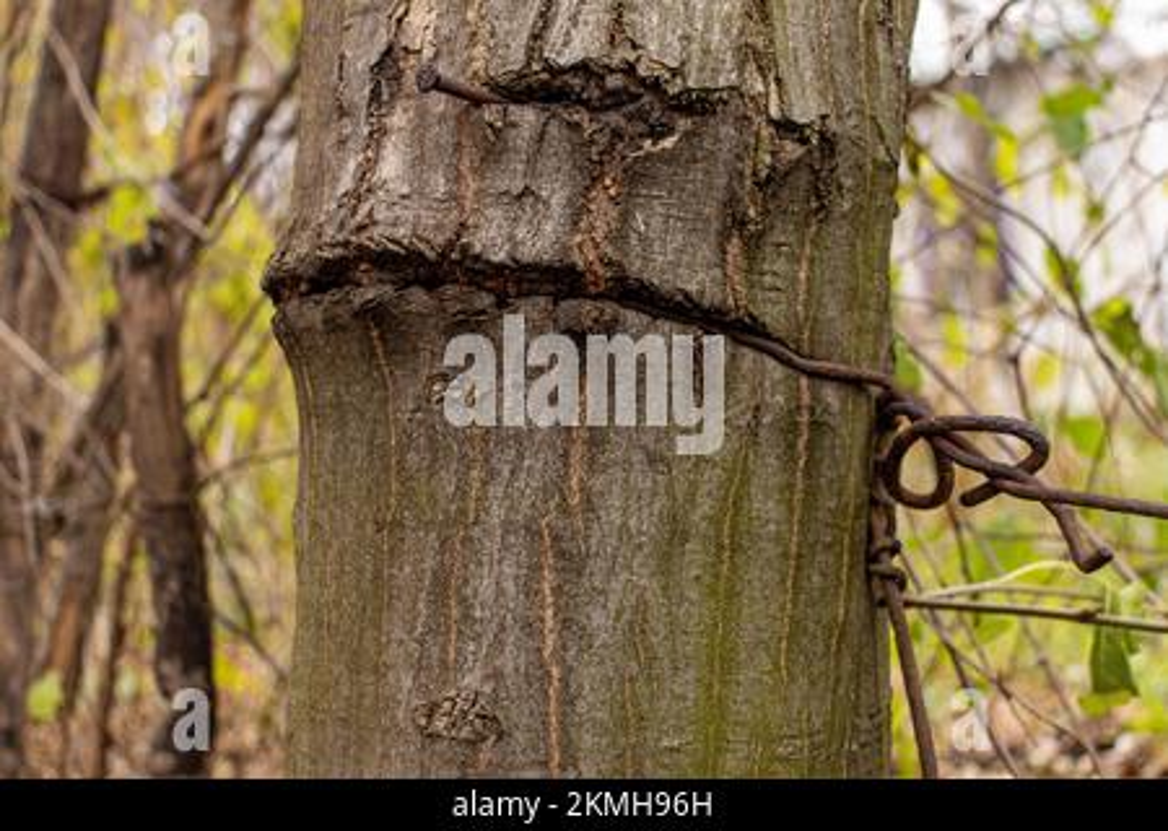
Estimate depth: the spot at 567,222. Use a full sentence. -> The distance between the lens and the spot at 567,222 is 858 mm.
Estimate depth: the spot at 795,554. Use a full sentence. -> The distance between the lens and the spot at 795,554 is 892 mm.
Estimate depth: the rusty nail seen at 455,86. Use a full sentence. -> The distance between the lens and the rusty nail seen at 455,86 is 854 mm.
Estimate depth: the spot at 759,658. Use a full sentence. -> The distance between the lens and the spot at 759,658 is 880 mm.
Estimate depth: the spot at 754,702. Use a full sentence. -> The distance between the lens and the spot at 754,702 is 879 mm.
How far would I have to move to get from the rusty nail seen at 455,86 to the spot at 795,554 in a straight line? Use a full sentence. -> Between the rusty nail seen at 455,86 and the spot at 795,554, the distance is 225 mm.
